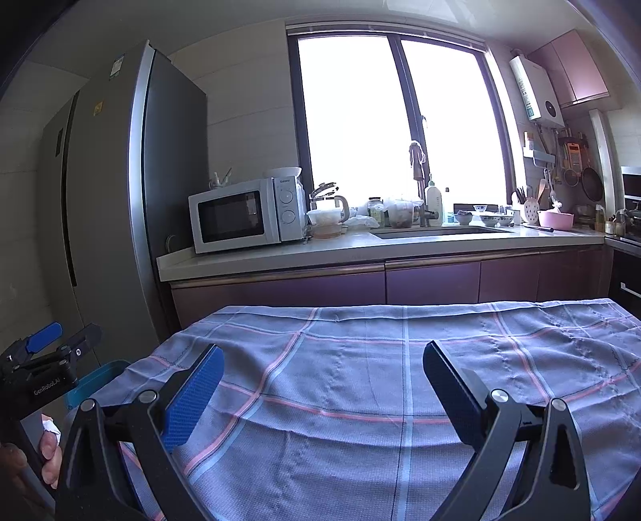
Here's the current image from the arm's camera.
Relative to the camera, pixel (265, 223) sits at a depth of 89 cm.
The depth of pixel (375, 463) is 16 cm.
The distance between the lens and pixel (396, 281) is 73 cm.
